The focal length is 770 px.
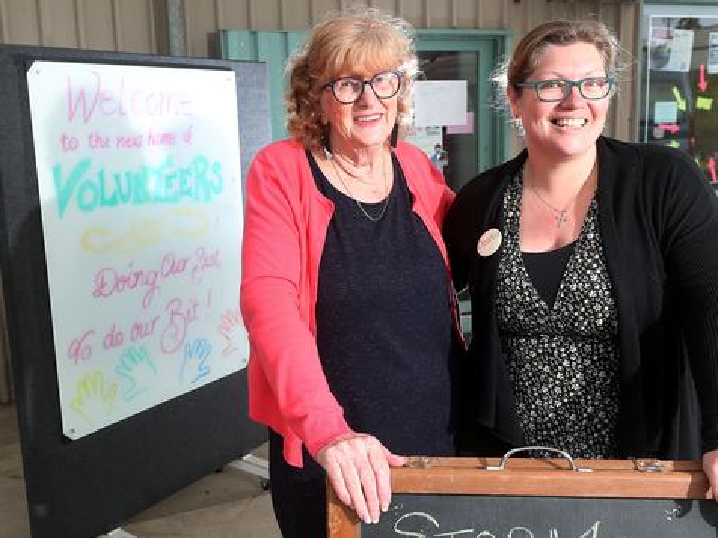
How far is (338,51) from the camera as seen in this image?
135cm

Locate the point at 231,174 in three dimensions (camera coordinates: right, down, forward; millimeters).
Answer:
(-447, -333, 2695)

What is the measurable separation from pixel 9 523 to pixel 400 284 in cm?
206

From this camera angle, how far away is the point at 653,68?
522 cm

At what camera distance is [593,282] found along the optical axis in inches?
50.0

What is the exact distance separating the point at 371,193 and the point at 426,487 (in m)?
0.57

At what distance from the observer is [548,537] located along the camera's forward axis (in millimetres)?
1084

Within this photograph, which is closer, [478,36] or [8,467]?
[8,467]

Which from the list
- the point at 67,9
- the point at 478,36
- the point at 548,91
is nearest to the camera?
the point at 548,91

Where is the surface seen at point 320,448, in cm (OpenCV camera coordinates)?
(-5, 25, 106)

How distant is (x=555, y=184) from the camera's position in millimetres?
1356

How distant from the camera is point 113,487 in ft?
7.77

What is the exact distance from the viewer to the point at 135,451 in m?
2.43

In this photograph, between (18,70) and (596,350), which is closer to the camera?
(596,350)

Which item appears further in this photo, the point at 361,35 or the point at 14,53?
the point at 14,53

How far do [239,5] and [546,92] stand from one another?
2.98 m

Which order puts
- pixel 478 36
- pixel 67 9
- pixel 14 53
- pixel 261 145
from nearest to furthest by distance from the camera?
pixel 14 53 < pixel 261 145 < pixel 67 9 < pixel 478 36

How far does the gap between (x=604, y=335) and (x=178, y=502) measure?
2.05m

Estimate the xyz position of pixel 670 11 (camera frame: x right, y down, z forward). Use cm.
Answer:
(206, -171, 517)

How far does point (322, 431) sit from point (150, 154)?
1529 mm

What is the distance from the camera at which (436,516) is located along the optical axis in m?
1.09

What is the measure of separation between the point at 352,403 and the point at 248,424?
171 cm

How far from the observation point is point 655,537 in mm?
1070
